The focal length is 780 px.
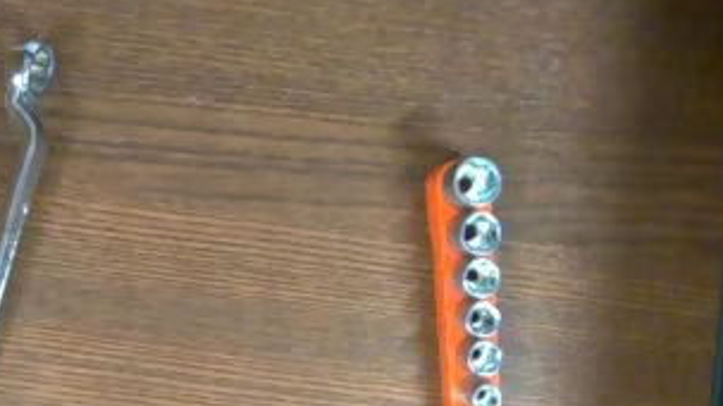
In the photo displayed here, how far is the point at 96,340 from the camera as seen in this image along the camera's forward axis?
0.24 metres

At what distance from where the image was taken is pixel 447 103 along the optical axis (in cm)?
27.8

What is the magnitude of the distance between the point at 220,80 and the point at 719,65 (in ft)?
0.58

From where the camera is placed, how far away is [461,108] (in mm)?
279

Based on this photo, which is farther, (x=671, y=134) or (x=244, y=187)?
(x=671, y=134)

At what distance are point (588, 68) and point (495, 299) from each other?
9.1 cm

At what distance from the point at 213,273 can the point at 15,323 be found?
2.64 inches

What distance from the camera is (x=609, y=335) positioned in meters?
0.29

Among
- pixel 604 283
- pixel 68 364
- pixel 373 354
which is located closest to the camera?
pixel 68 364

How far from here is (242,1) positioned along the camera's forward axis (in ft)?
0.86

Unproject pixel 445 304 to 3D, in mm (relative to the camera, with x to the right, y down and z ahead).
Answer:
(26, 34, 265)

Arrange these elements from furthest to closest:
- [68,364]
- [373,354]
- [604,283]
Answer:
[604,283] > [373,354] > [68,364]

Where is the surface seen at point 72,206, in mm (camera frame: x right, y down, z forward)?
(-94, 1, 242)

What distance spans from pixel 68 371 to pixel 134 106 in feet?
0.30

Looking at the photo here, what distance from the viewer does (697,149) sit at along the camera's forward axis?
30.1 cm

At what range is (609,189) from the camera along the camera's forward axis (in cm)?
29.1

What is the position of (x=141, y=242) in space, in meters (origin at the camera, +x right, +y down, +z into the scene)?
(-0.072, 0.013, 0.248)

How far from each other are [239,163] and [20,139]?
7.2 centimetres

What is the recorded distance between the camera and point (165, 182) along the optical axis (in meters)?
0.25

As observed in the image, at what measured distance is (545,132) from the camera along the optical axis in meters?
0.29

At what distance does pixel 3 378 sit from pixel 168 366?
0.177ft

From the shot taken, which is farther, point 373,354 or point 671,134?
point 671,134

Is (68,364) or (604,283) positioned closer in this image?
(68,364)
